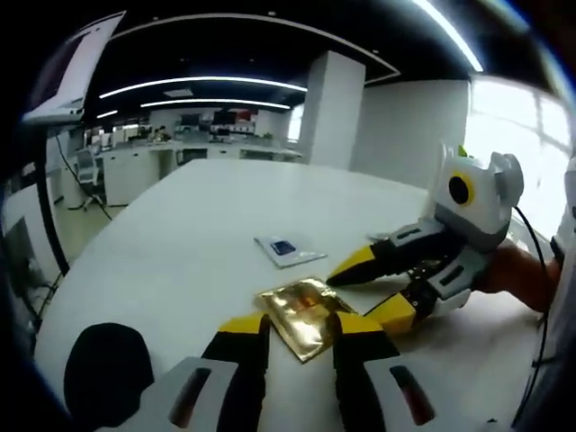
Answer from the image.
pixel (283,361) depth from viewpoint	85 millimetres
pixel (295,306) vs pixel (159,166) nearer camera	Pixel (295,306)
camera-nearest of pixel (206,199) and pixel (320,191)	Pixel (206,199)
